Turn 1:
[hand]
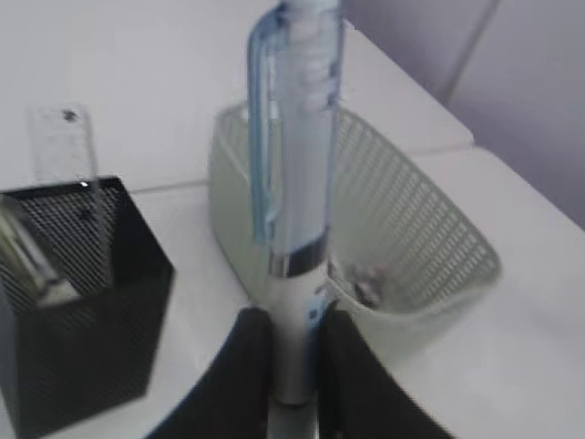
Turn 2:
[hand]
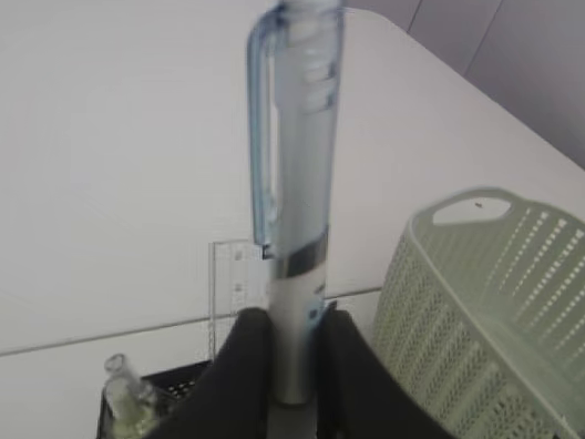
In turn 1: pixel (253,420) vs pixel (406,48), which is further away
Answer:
Pixel (406,48)
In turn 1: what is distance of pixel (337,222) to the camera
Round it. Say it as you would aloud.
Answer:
Nineteen inches
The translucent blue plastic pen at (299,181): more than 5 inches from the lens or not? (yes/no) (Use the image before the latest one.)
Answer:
No
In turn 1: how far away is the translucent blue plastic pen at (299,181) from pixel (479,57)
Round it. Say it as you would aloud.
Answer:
Thirty inches
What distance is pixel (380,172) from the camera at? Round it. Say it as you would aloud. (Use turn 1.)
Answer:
Eighteen inches
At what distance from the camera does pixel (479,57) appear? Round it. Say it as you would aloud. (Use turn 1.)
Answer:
Thirty inches
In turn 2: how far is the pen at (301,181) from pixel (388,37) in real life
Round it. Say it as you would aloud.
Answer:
Thirty-three inches
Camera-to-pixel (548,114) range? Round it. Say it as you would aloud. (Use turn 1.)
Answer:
Twenty-seven inches
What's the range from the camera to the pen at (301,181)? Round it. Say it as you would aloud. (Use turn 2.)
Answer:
Four inches
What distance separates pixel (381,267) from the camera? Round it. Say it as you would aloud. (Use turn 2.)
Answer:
Sixteen inches
